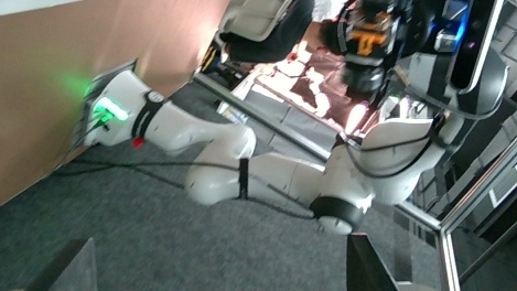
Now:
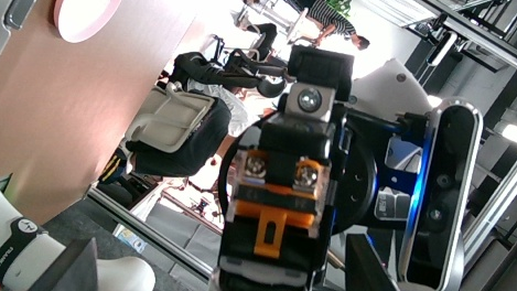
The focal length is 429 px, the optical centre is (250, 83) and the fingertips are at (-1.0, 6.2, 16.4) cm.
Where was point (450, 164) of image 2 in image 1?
[481, 14]
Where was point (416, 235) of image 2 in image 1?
[457, 57]
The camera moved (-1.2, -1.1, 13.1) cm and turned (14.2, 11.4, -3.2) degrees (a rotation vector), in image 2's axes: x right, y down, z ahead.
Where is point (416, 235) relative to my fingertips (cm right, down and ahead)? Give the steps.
Match in image 1: (457, 57)
Lens distortion: small
Without the rotation = (457, 57) rotated by (-14.2, -11.4, 3.2) degrees = (360, 171)
Disparity in y = 171 - 235 = -64 px
Pixels from centre = 171 - 83 = 88 px
Depth = (focal length * move down - pixels from centre * move ahead) / disparity = (429 * (-1.1) - 88 * 13.1) / (-64) = (-471.9 - 1152.8) / (-64) = -1624.7 / (-64) = 25.4 cm
Right of the camera: about 9.9 cm
Down from the camera: about 9.1 cm
Offset = (right, down, depth) - fingertips = (9.9, 9.1, 25.4) - (-1.0, 6.2, 16.4) = (10.9, 2.9, 9.0) cm
Between the fingers? no
